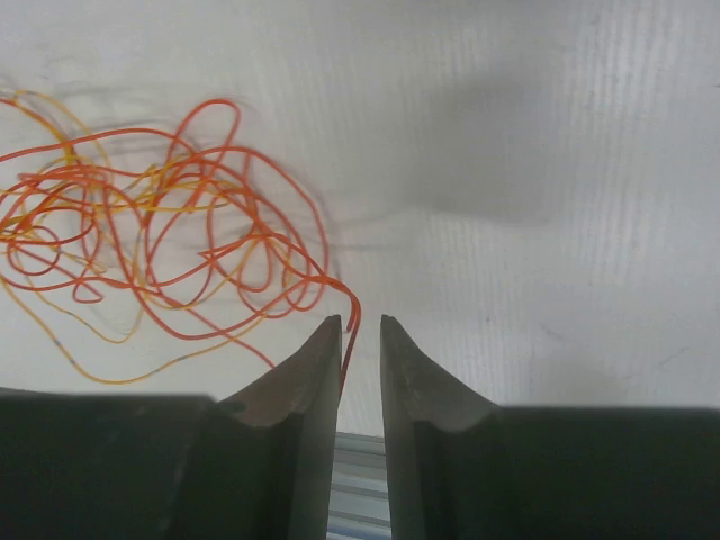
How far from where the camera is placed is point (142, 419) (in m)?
0.034

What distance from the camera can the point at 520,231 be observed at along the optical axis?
0.201m

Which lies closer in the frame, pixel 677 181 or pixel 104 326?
pixel 677 181

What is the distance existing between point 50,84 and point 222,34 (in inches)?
4.38

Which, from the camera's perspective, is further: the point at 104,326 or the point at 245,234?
the point at 104,326

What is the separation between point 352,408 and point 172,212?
6.26 inches

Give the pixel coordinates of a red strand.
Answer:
(357, 315)

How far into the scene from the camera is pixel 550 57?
17.1cm

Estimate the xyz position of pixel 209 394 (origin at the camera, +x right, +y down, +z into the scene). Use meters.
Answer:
(-0.111, 0.088, 0.310)

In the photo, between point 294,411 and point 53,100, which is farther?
point 53,100

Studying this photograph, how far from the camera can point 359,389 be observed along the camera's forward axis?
0.269 m

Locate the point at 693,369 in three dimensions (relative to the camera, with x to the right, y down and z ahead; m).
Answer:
(0.153, 0.048, 0.208)

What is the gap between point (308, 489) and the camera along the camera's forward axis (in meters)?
0.077

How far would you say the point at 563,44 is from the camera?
6.64 inches

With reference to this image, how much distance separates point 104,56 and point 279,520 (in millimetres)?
243

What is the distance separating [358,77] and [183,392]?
247 millimetres

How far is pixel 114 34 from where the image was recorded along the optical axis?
0.215m

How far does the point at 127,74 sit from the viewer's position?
0.727 ft
